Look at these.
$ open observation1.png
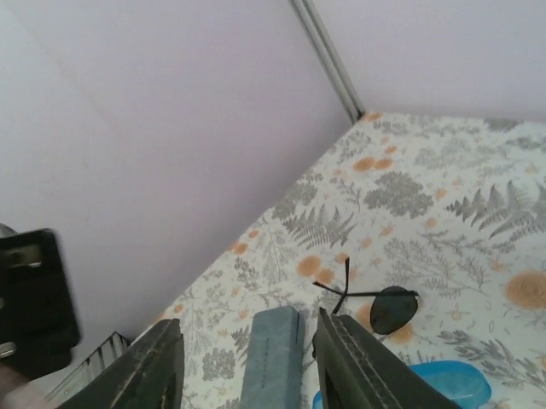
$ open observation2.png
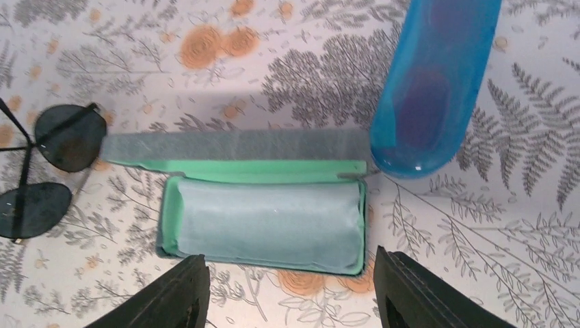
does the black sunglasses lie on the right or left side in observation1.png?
Right.

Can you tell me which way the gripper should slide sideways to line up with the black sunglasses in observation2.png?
Left.

